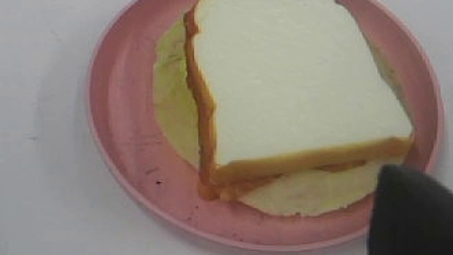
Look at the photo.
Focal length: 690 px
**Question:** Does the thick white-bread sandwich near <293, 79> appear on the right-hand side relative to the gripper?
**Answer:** yep

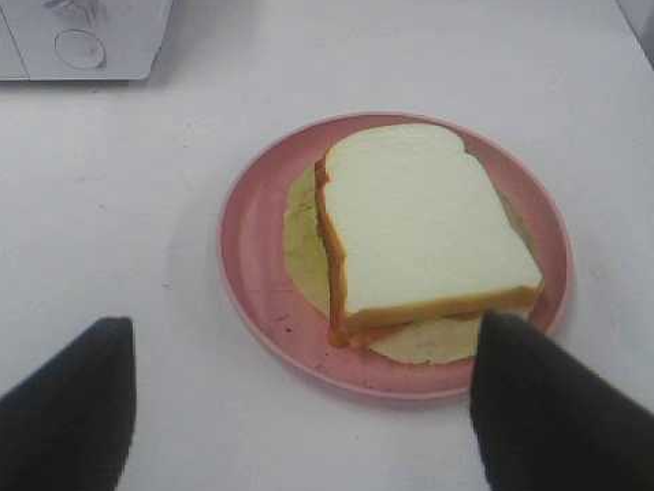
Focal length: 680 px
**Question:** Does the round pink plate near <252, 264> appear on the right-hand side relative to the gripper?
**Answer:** nope

